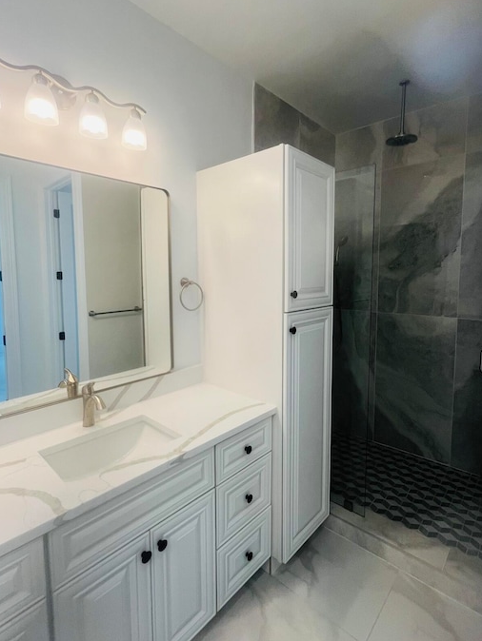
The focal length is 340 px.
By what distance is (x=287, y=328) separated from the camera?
1.48 m

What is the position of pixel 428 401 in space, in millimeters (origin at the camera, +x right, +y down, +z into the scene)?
(1379, 591, 2467)

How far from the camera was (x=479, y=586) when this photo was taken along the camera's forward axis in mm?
1531

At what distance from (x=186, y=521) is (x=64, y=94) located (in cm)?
162

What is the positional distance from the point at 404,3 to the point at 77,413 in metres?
2.19

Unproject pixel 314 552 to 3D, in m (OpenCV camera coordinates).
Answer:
(0.38, 1.19, 1.79)

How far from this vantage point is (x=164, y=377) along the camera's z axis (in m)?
1.69

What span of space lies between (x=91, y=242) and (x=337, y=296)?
55.6 inches

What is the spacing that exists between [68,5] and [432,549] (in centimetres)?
291

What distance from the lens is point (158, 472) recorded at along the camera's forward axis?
42.9 inches

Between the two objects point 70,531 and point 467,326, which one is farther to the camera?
point 467,326

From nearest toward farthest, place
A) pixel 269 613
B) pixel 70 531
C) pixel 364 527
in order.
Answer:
pixel 70 531 < pixel 269 613 < pixel 364 527

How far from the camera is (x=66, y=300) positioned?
4.55 ft

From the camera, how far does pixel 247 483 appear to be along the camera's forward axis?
1.46 m

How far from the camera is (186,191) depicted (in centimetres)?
170

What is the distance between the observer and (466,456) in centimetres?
234

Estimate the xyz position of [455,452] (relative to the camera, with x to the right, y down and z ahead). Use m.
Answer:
(1.52, 0.92, 2.38)

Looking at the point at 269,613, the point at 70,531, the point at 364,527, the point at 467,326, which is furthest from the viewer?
the point at 467,326

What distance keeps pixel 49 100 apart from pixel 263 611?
2173 mm

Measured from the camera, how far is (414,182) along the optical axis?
236cm

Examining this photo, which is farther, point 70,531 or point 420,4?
point 420,4

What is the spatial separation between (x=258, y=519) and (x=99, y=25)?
2.20 m
